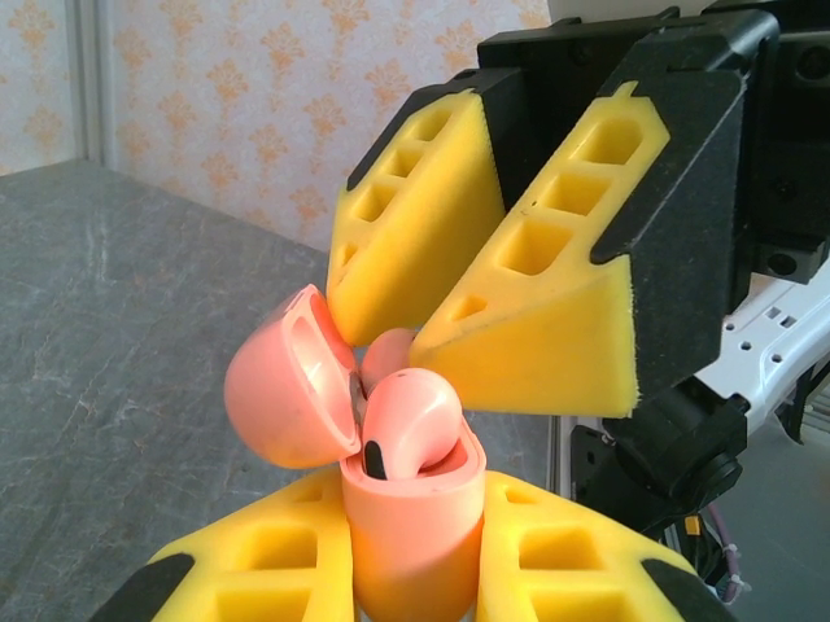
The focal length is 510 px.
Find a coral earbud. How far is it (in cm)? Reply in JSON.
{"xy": [413, 420], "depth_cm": 7.2}
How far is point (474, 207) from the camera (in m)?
0.125
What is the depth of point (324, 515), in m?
0.071
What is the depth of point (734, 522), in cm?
46.4
